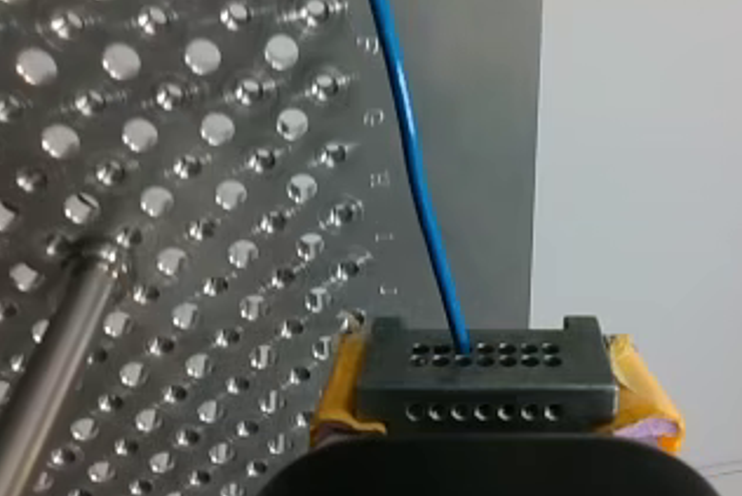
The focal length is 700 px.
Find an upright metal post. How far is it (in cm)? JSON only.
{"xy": [36, 391], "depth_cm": 15.7}
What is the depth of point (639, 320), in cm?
113.0
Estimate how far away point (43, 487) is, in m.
0.244
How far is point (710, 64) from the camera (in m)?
0.915
